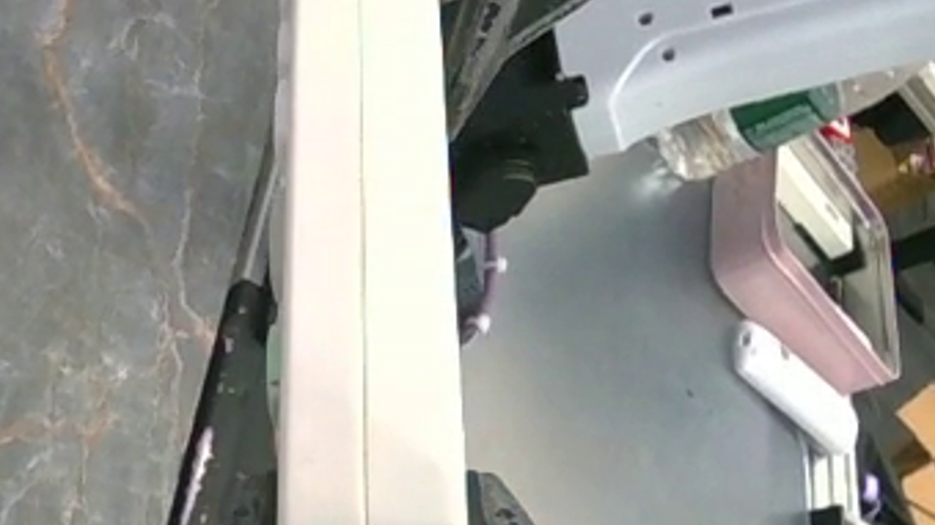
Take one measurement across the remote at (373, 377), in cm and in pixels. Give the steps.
Real span: about 1.9 cm
Opposite edges: (281, 377), (460, 377)
Span in the image = 460 - 281 = 179 px
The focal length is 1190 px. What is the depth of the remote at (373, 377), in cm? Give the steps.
Distance = focal length * real span / span in the image = 1190 * 1.9 / 179 = 12.6 cm
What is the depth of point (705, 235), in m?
0.889
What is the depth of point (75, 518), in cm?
43.7
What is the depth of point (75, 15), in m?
0.514
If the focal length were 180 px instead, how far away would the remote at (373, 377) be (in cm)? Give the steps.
Distance = focal length * real span / span in the image = 180 * 1.9 / 179 = 1.9 cm
